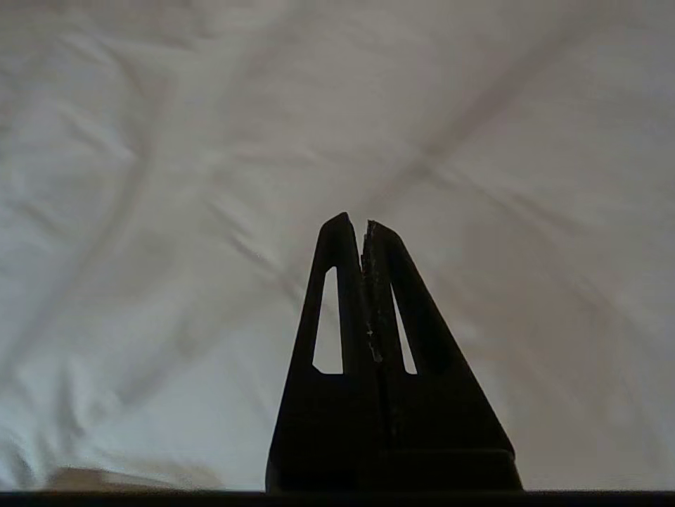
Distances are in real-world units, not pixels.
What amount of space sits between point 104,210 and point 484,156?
0.40 m

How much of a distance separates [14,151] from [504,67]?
0.52 meters

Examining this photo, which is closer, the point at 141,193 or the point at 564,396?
the point at 564,396

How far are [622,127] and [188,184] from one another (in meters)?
0.45

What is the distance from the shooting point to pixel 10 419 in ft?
1.30

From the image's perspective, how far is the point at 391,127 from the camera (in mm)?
416

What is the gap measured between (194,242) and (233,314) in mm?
75

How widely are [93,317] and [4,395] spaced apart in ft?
0.34

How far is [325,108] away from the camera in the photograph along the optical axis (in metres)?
0.42

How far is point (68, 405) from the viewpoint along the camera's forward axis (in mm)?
403

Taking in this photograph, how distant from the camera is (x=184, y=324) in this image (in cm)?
40.1

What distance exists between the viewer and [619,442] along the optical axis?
1.143 ft

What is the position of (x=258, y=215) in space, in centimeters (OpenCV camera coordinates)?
(-7.3, -3.5, 41.4)

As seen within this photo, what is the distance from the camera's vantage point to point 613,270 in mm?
403

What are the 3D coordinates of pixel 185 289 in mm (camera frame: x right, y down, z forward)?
(-135, 32, 398)

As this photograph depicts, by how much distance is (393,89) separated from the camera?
0.41 m

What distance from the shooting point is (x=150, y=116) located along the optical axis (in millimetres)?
504

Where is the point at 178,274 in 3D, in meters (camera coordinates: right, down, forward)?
(-0.142, 0.019, 0.402)

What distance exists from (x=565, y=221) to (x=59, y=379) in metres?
0.48
